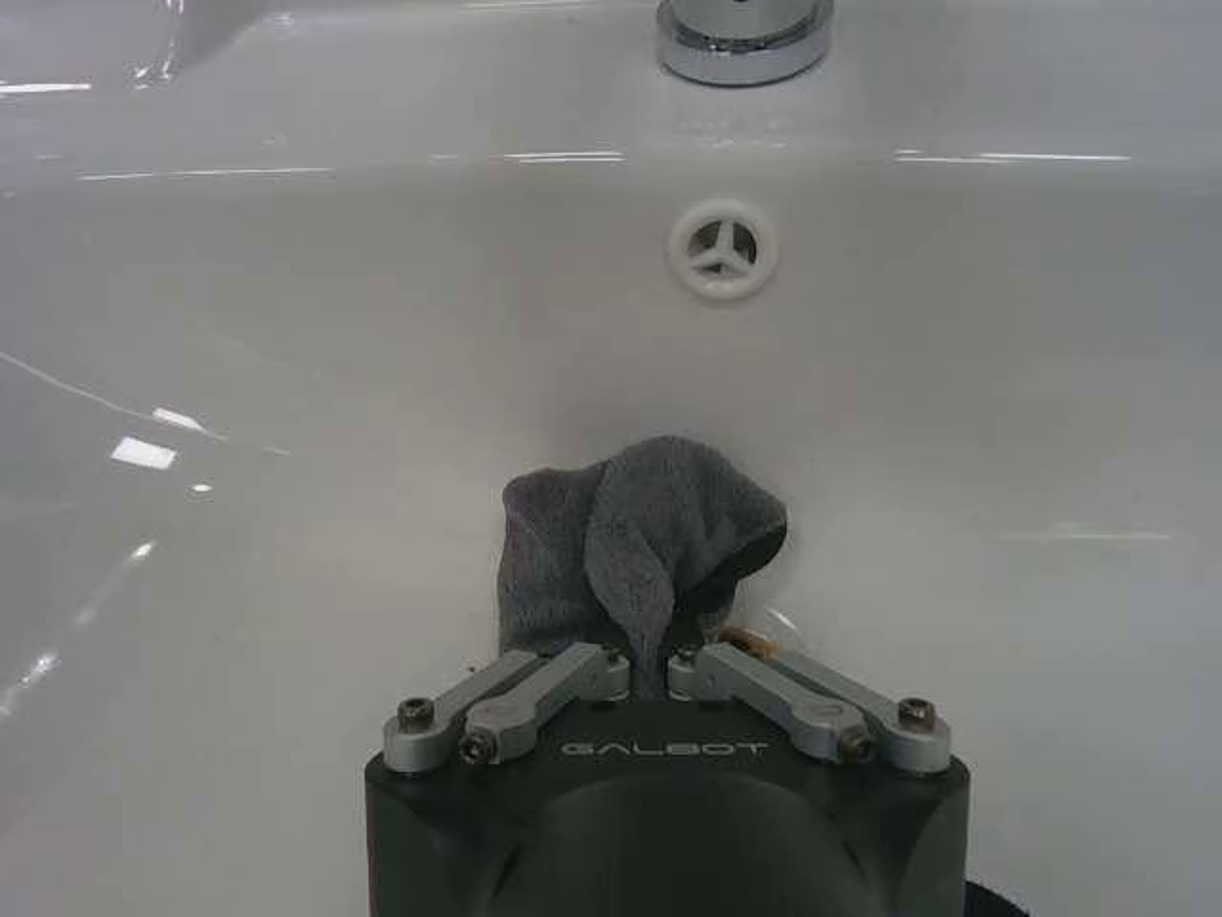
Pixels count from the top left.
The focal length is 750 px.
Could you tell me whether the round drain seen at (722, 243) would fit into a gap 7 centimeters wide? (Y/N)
Y.
